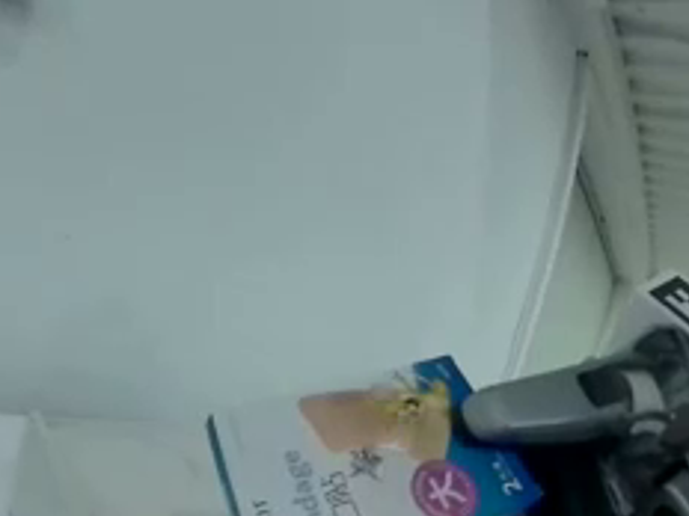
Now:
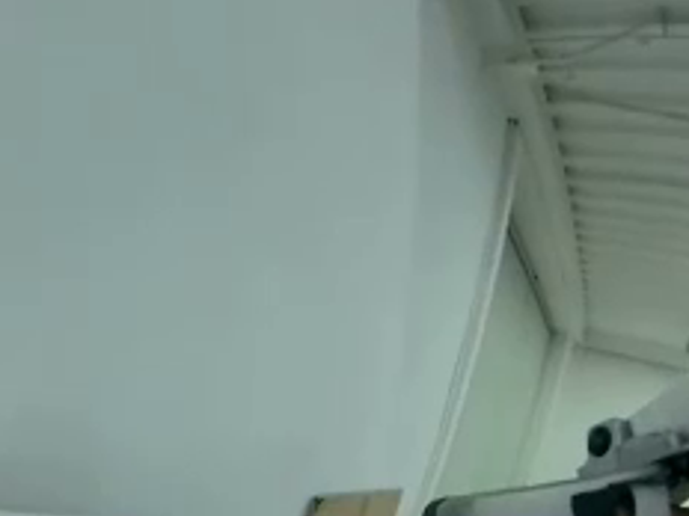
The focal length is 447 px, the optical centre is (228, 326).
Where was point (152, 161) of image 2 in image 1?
[237, 86]
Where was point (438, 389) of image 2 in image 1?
[505, 329]
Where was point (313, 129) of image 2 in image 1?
[388, 55]
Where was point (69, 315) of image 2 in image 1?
[162, 239]
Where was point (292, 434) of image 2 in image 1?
[367, 365]
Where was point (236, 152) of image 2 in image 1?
[316, 78]
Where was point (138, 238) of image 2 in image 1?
[225, 163]
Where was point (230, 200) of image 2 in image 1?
[311, 126]
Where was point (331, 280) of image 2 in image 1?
[406, 210]
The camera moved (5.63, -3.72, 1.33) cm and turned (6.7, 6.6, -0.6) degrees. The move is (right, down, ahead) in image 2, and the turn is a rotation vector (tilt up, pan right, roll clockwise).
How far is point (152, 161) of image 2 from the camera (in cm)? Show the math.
In image 1: (237, 86)
Lens distortion: too large to triangulate
Estimated depth ≈ 64.2 cm
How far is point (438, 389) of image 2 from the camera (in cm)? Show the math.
In image 1: (505, 329)
Lens distortion: too large to triangulate
Estimated depth ≈ 162.5 cm
